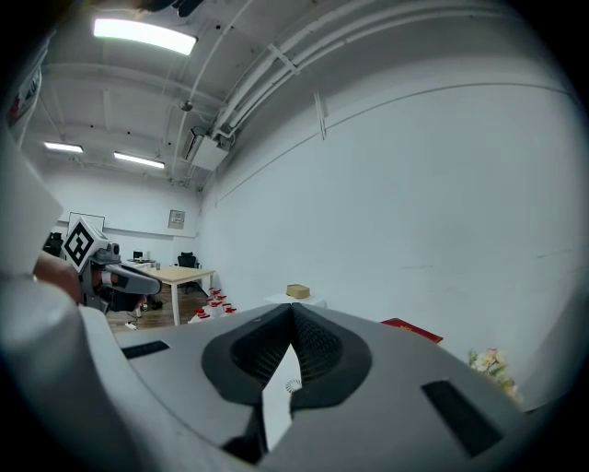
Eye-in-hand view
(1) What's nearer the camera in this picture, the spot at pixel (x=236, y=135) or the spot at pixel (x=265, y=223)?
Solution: the spot at pixel (x=265, y=223)
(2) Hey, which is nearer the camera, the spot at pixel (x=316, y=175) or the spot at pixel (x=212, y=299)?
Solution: the spot at pixel (x=316, y=175)
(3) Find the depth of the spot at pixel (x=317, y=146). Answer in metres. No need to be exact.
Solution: about 1.1 meters
